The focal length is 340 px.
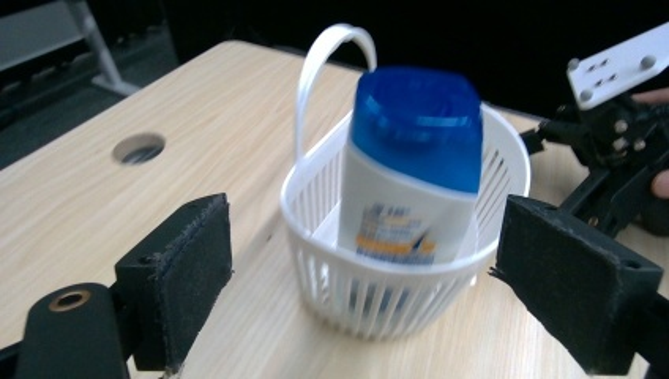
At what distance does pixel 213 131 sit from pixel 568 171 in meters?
0.366

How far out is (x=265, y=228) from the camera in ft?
0.919

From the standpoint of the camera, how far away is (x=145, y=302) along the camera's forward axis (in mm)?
65

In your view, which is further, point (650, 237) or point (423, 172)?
point (650, 237)

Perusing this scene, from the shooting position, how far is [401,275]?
0.485ft

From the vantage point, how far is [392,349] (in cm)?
21.9

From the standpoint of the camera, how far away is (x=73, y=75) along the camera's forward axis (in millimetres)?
1666

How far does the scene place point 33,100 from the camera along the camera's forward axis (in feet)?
4.979

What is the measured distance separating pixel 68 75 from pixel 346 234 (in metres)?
2.077

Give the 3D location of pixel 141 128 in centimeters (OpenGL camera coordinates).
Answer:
(-20.7, 6.5, -36.4)

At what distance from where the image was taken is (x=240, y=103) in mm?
402

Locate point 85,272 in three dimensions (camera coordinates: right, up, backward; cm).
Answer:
(-18.1, -6.0, -24.7)

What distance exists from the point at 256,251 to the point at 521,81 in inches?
43.66

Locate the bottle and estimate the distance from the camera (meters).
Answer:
(411, 169), 0.121 meters

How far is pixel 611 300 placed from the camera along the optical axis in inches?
2.59

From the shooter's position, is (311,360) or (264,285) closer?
(311,360)

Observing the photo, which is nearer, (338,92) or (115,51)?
(338,92)

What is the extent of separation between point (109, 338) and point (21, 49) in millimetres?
1788
